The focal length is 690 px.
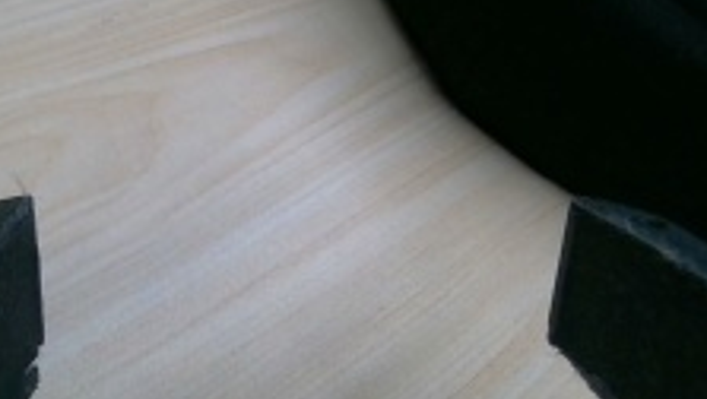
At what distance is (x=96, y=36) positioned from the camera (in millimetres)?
198

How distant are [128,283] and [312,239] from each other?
0.048 metres

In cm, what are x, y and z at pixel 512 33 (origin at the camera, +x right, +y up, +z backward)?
(4.2, 4.6, -19.8)

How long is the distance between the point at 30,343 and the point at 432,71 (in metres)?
0.170

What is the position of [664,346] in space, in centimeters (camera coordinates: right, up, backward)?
(3.6, -1.7, -8.8)

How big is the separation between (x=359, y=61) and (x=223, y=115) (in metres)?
0.052

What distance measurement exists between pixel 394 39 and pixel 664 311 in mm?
163

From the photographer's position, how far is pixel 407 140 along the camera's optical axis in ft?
0.684

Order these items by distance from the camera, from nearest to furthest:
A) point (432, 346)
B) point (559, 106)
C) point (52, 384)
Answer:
point (52, 384) → point (432, 346) → point (559, 106)

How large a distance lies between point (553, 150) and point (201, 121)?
100mm

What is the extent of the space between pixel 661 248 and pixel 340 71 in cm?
14.4

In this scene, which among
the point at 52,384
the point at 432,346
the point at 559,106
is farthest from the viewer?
the point at 559,106

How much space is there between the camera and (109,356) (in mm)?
144

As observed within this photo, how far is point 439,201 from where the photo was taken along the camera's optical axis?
19.9 cm

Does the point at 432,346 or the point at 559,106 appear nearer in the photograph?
the point at 432,346

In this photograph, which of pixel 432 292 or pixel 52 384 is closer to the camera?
pixel 52 384

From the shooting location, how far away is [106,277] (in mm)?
155

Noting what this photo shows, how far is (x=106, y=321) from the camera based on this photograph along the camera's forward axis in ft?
0.488

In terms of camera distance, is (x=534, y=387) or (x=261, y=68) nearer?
(x=534, y=387)

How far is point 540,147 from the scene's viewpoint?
0.687 feet

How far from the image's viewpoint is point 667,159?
0.630 ft

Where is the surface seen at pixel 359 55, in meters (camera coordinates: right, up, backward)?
(0.001, 0.047, -0.225)

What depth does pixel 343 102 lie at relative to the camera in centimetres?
21.0
